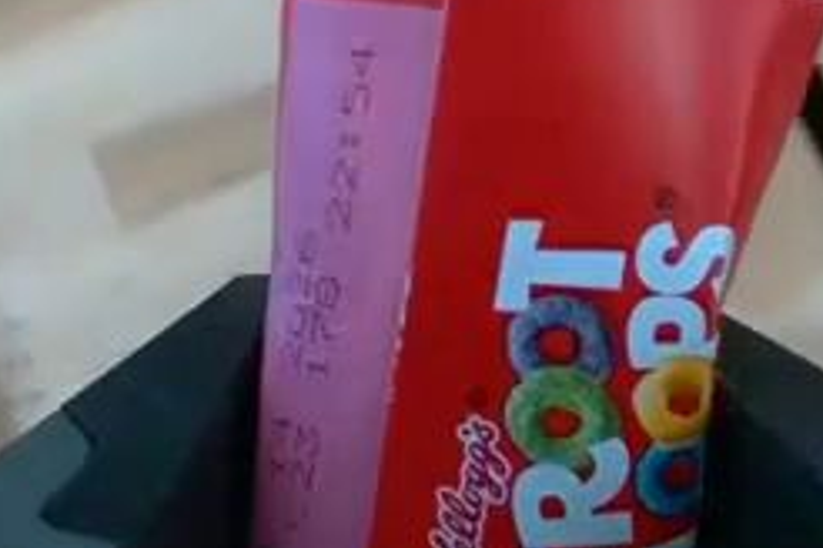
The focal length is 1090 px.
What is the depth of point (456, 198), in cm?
7.2
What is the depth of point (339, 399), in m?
0.075
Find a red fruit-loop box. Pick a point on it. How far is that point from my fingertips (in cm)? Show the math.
Where the fingertips would meet: at (458, 328), depth ≈ 11.0 cm
Red fruit-loop box: at (546, 65), depth ≈ 7.0 cm
Forward = object depth - fingertip depth = 7.0 - 11.0 = -4.0 cm
Right of the fingertips ≈ 0.2 cm
Down from the fingertips ≈ -2.4 cm
Total distance = √(forward² + right² + down²) = √((-4.0)² + 0.2² + (-2.4)²) = 4.7 cm
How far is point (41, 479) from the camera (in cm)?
6.5
